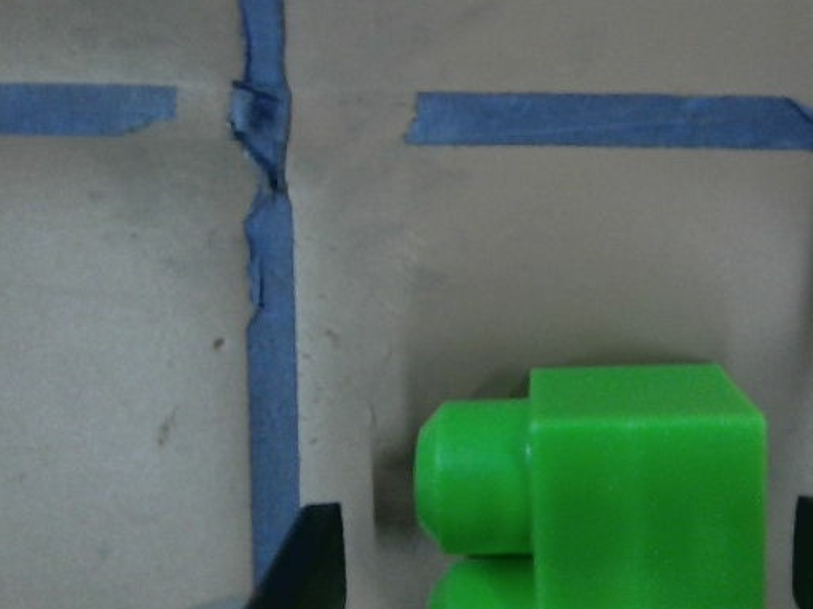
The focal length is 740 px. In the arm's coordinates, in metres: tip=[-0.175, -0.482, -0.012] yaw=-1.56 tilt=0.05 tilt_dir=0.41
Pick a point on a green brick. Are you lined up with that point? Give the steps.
Green brick: pixel (611, 498)
Going straight down, the gripper lands at: (564, 517)
Gap right in the picture ~ 0.006 m
Gap up in the picture ~ 0.020 m
Picture right, in the arm's axes = (cos(yaw), sin(yaw)) = (cos(-1.56), sin(-1.56)) = (0.011, -1.000)
Picture up, in the arm's axes = (-sin(yaw), cos(yaw)) = (1.000, 0.011)
Move = gap right * picture right + gap up * picture up = 0.006 * (0.011, -1.000) + 0.020 * (1.000, 0.011) = (0.020, -0.006) m
Goal = tip + move = (-0.175, -0.482) + (0.020, -0.006) = (-0.155, -0.488) m
Distance to move = sqrt(0.020**2 + (-0.006)**2) = 0.021 m
Lined up (within 0.02 m)? 0.021 >= 0.02, so no
